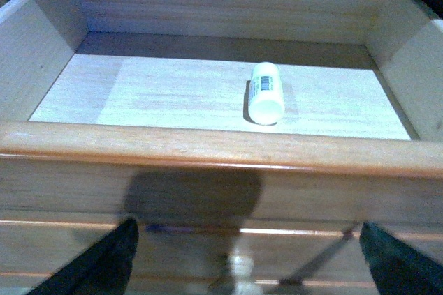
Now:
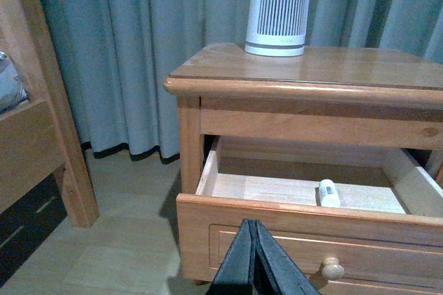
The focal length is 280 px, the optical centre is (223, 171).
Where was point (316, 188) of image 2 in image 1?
[248, 82]
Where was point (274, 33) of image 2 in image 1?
out of view
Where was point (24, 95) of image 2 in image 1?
out of view
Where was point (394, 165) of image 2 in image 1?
[389, 34]
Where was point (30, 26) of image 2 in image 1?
out of view
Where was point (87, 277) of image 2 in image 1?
out of view
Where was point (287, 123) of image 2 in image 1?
out of view
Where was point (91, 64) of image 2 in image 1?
out of view
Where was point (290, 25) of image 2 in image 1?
out of view
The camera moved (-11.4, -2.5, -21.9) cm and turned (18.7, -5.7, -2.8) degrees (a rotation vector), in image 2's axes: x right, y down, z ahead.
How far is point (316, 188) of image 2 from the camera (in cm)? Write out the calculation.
Same point in image 1: (248, 82)
Lens distortion: small
Corrected for the turn = (248, 82) rotated by (-18.7, 5.7, 2.8) degrees = (277, 178)
Parallax in x = 277 − 316 = -39 px
Pixels from centre = 277 − 223 = 54 px
Depth = (focal length × move right − pixels from centre × move ahead) / parallax = (280 × (-11.4) − 54 × (-21.9)) / (-39) = (-3192 − (-1182.6)) / (-39) = -2009.4 / (-39) = 51.5 cm
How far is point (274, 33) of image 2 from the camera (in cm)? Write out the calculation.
Same point in image 1: out of view, so can't triangulate
Depth ≈ 54.3 cm
